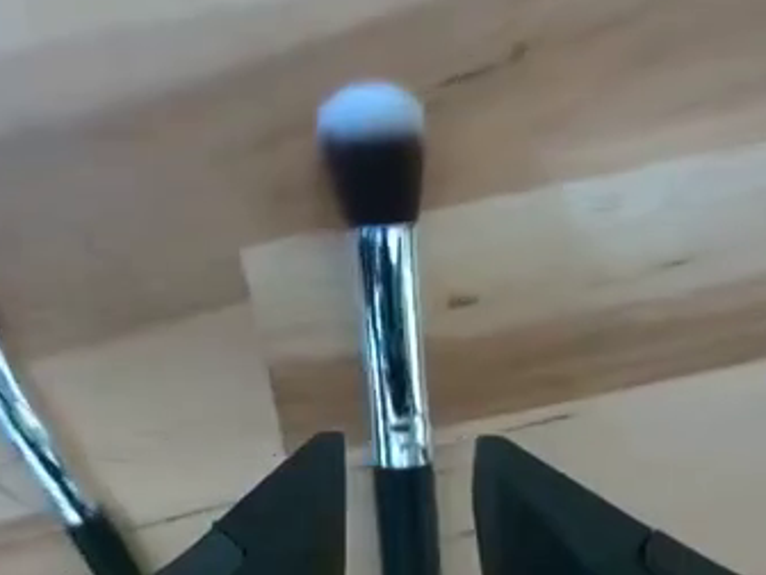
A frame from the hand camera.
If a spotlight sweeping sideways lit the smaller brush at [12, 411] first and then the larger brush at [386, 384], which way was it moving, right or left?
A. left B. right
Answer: B
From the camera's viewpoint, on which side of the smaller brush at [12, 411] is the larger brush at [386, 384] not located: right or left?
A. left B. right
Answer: A
